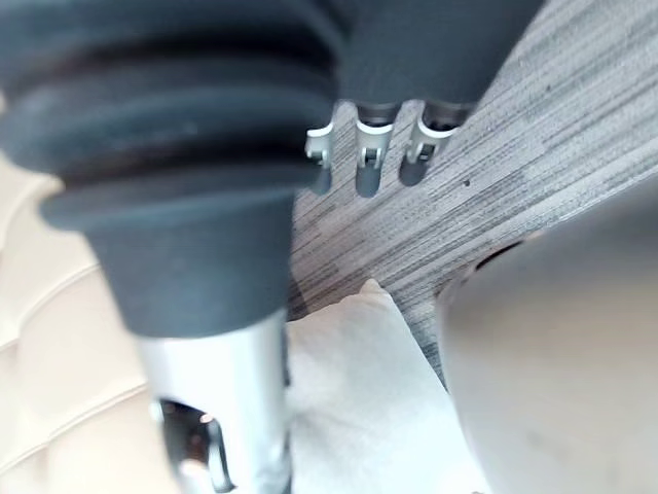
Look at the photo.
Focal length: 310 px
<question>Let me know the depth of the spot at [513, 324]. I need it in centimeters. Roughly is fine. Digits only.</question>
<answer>11</answer>
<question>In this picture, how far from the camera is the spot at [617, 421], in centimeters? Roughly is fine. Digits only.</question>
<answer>10</answer>
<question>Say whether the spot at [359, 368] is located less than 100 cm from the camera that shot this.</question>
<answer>Yes</answer>
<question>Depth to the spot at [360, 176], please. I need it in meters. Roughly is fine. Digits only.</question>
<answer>0.17</answer>
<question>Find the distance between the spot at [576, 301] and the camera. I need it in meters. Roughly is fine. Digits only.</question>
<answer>0.09</answer>
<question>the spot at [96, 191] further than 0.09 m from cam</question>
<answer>No</answer>
